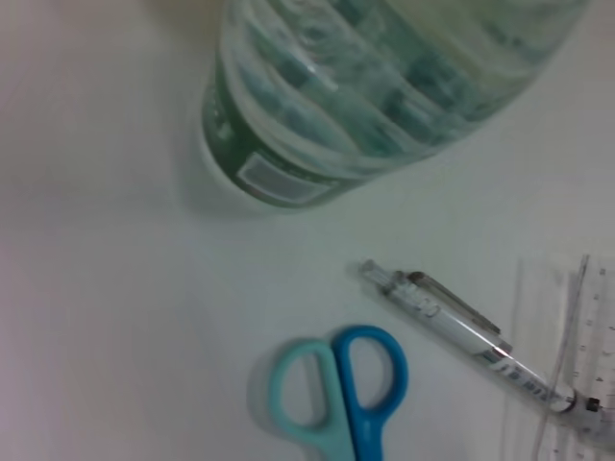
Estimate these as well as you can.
Checking: how far is the spot at <442, 158> from my camera right now?
(a) 14 centimetres
(b) 23 centimetres
(c) 41 centimetres
(d) 8 centimetres

(b)

Quick one: depth of the blue scissors @ <335, 395>?
(a) 21 centimetres
(b) 10 centimetres

(a)

Judging from the image, how far is the spot at <539, 203> from the blue scissors @ <335, 395>?
(a) 12 centimetres
(b) 8 centimetres

(a)

